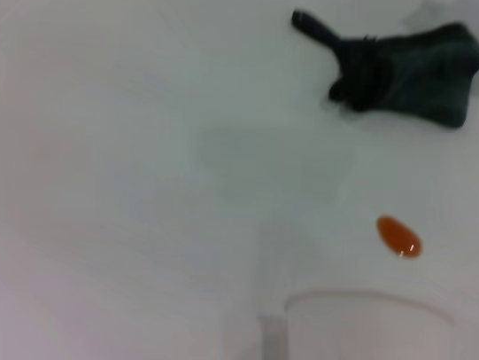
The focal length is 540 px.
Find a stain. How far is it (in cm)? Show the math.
Pixel: (399, 237)
Opposite edges: (377, 220), (419, 255)
Apparent span = sqrt((419 - 377)**2 + (255 - 220)**2) = 55 px
True span ~ 3.1 cm
Depth = focal length * true span / apparent span = 540 * 3.1 / 55 = 30.4 cm
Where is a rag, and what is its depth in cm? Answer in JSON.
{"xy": [406, 77], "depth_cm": 37.1}
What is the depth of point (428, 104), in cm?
37.7
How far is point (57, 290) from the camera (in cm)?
27.8
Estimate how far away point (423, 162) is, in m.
0.362
